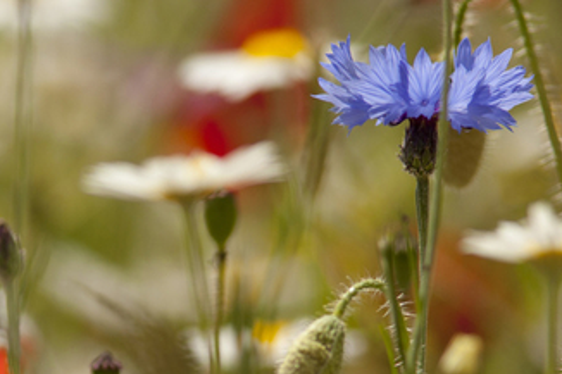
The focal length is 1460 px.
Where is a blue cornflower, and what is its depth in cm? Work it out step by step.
Pixel: (423, 87)
Edges: (321, 85), (530, 88)
Size in pixels = sqrt((530 - 321)^2 + (88 - 85)^2) = 209 px
True size: about 4.2 cm
Depth = focal length * true size / size in pixels = 1460 * 4.2 / 209 = 29.3 cm
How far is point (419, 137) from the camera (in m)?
0.294
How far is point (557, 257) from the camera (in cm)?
33.8
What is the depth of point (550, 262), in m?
0.339
